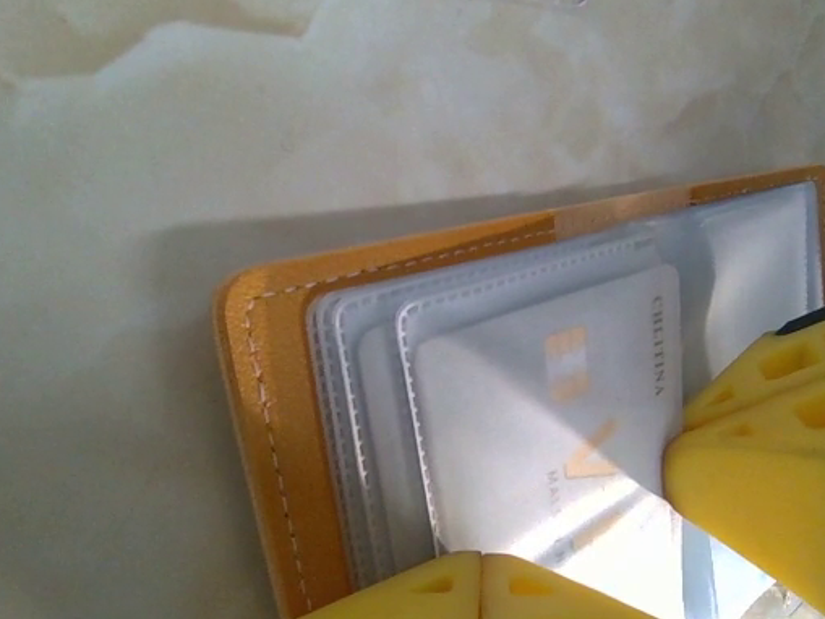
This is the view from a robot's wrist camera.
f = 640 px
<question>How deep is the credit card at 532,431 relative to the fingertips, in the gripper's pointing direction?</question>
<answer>12 mm</answer>
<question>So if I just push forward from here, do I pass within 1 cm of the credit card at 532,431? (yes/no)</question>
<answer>no</answer>
